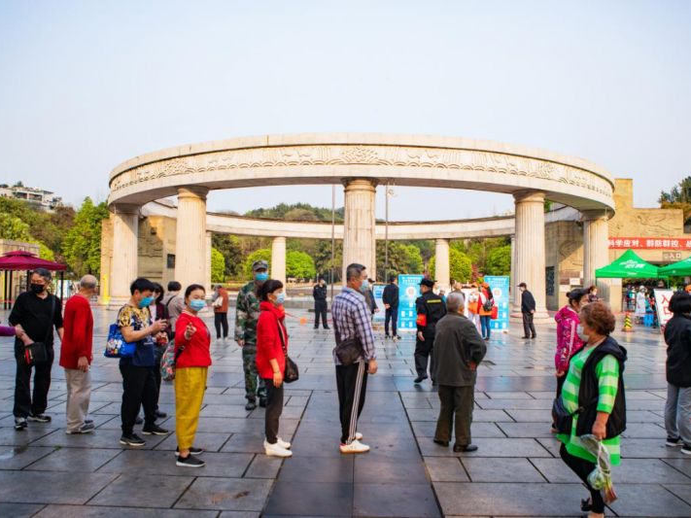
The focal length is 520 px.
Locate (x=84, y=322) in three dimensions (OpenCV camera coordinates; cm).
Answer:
(-283, 68, 562)

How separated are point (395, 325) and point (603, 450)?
433 inches

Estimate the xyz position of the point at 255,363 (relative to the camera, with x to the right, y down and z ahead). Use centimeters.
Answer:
(-119, 138, 683)

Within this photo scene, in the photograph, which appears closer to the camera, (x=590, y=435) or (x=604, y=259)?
(x=590, y=435)

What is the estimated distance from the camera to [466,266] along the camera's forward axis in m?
53.3

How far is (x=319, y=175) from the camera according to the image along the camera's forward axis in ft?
53.3

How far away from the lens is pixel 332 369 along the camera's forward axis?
953 centimetres

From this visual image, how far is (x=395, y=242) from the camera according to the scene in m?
65.9

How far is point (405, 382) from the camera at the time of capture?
27.9 feet

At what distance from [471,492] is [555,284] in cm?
2367

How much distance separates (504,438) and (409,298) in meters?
10.3

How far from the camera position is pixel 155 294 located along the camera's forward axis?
7.63 metres

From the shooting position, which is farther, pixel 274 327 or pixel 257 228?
pixel 257 228

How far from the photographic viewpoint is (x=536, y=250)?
1807cm

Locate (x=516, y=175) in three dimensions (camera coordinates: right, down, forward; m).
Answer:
(5.68, -2.78, 17.17)

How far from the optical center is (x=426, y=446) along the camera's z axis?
5263 mm

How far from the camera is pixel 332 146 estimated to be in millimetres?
16204

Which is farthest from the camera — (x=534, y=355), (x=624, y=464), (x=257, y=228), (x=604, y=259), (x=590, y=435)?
(x=257, y=228)

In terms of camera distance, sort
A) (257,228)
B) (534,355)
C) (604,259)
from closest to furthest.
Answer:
(534,355)
(604,259)
(257,228)

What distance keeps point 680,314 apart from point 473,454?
2.69 metres

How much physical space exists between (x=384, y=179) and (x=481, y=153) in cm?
326

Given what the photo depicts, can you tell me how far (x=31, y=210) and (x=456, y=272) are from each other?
179 ft

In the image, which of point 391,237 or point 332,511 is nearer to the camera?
point 332,511
